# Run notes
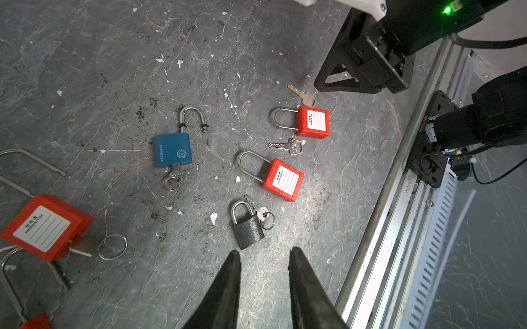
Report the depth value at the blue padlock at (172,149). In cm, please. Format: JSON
{"result_cm": 21.9}

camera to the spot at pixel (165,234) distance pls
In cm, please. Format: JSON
{"result_cm": 21.5}

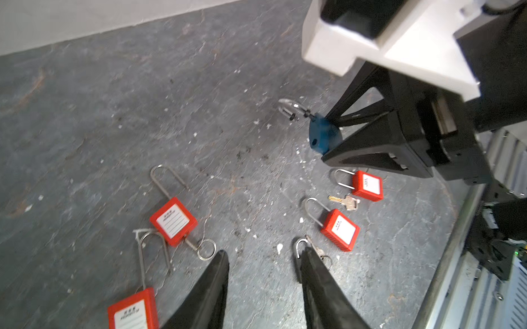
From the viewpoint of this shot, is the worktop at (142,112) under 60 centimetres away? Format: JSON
{"result": true}

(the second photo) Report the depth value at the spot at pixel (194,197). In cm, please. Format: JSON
{"result_cm": 28.1}

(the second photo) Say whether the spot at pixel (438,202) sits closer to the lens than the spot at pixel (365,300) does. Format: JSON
{"result": false}

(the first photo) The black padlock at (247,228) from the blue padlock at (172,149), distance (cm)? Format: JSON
{"result_cm": 12.2}

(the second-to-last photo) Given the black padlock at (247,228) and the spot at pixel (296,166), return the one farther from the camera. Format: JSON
{"result": "spot at pixel (296,166)"}

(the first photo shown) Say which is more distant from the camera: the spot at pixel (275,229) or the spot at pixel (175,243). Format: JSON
{"result": "spot at pixel (275,229)"}

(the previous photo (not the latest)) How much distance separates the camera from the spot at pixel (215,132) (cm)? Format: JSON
{"result_cm": 25.1}

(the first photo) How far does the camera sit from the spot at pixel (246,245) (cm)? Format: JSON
{"result_cm": 22.5}

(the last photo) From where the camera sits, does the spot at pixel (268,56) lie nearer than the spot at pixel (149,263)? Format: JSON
{"result": false}

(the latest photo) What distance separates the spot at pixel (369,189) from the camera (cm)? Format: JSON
{"result_cm": 32.0}

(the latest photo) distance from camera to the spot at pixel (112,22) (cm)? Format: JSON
{"result_cm": 38.2}

